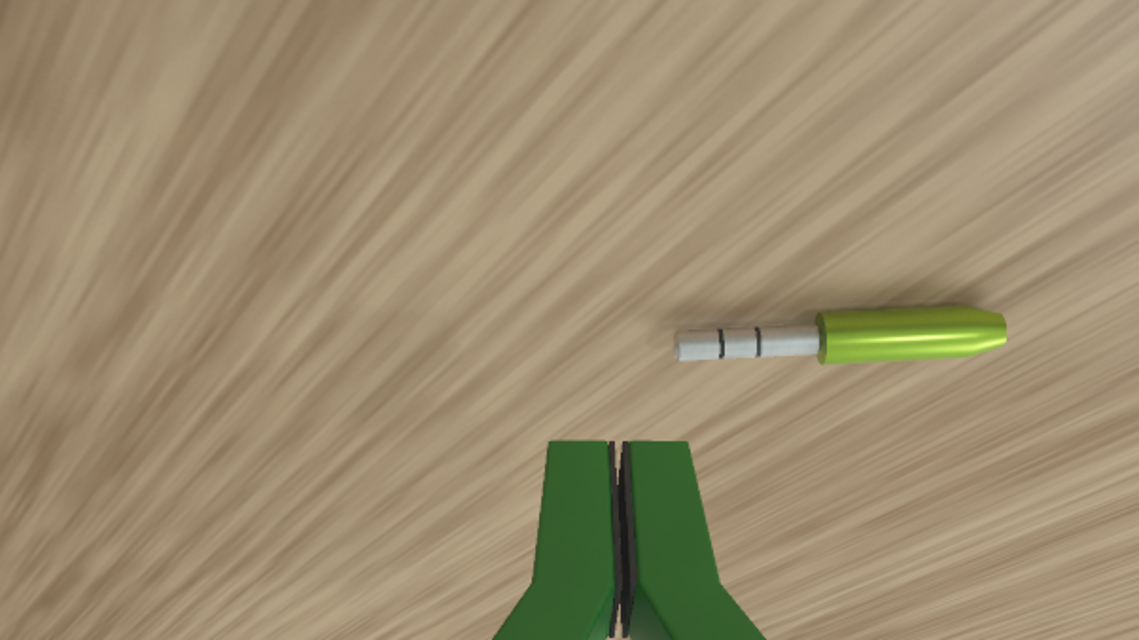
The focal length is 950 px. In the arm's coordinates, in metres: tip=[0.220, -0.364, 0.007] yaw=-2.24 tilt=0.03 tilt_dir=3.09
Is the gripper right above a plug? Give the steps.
Plug: at (856, 336)
Spot straight below the gripper: (596, 197)
Offset right in the picture ≈ 0.052 m
Offset up in the picture ≈ -0.030 m
Picture right, in the arm's axes = (cos(yaw), sin(yaw)) = (cos(-2.24), sin(-2.24)) = (-0.620, -0.784)
Picture up, in the arm's axes = (-sin(yaw), cos(yaw)) = (0.784, -0.620)
Move = offset right × picture right + offset up × picture up = 0.052 × (-0.620, -0.784) + (-0.030) × (0.784, -0.620) = (-0.056, -0.022) m
New position = tip + move = (0.220, -0.364) + (-0.056, -0.022) = (0.164, -0.386) m
Length of the move = √((-0.056)² + (-0.022)²) = 0.060 m
Lined up (within 0.02 m)? 0.060 ≥ 0.02, so no
